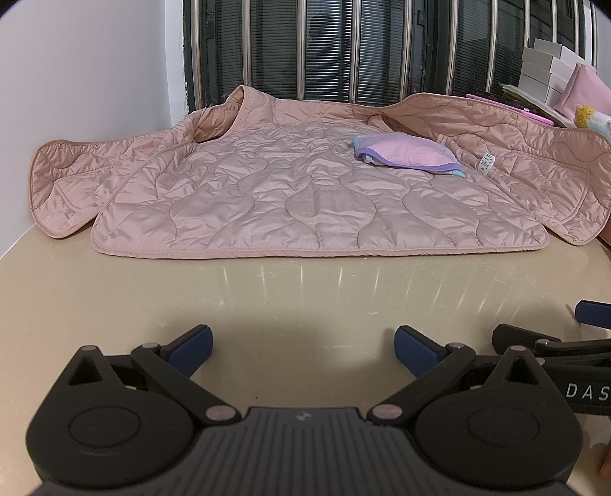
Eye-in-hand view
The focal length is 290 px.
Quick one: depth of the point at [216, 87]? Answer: 26.8 inches
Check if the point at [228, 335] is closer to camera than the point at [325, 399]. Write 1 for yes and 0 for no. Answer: 0
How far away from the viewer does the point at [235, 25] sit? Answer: 22.3 inches
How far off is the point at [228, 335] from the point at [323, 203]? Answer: 6.4 inches
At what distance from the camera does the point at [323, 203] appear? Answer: 10.7 inches
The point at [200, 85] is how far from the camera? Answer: 23.5 inches
